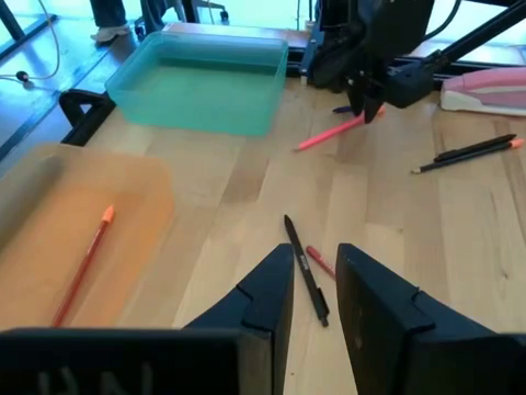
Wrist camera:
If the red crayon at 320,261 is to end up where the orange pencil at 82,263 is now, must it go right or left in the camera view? Left
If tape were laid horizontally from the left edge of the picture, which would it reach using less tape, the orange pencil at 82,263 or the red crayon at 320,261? The orange pencil
